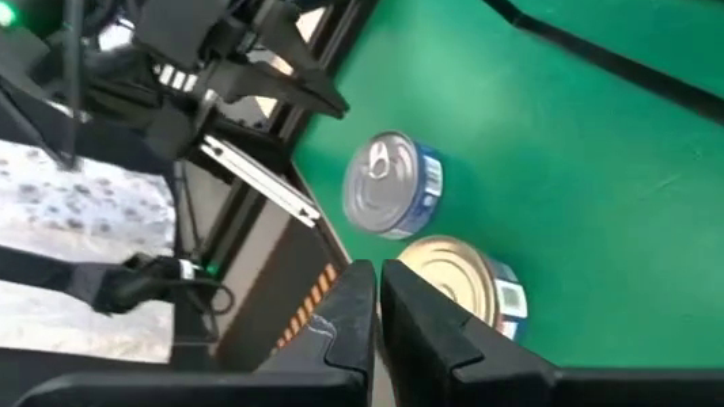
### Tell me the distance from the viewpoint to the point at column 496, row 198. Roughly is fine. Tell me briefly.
The depth is 314 millimeters.

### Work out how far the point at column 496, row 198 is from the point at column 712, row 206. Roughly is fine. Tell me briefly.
Just about 121 millimeters.

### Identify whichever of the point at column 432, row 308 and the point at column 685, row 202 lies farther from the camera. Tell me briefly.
I think the point at column 685, row 202.

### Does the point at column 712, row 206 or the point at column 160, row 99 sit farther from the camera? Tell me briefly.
The point at column 160, row 99, I'd say.

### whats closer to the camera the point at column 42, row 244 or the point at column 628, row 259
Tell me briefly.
The point at column 628, row 259 is closest.

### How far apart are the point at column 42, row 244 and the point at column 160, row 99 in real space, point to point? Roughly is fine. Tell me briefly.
Roughly 2748 millimeters.

